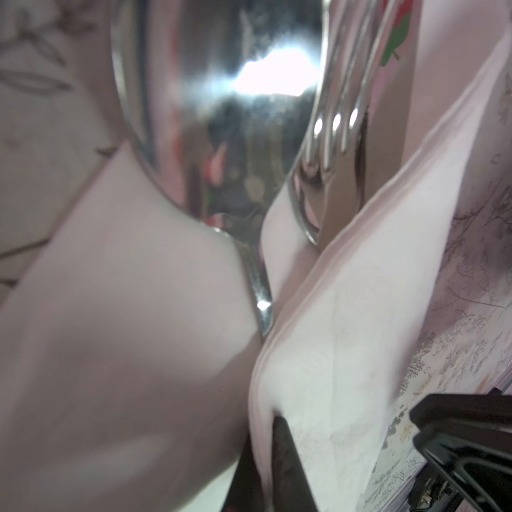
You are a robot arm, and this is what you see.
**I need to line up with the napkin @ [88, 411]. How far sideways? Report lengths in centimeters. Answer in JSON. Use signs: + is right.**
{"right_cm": -3.8}

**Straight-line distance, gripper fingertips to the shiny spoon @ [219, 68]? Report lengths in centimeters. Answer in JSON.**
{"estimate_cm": 9.5}

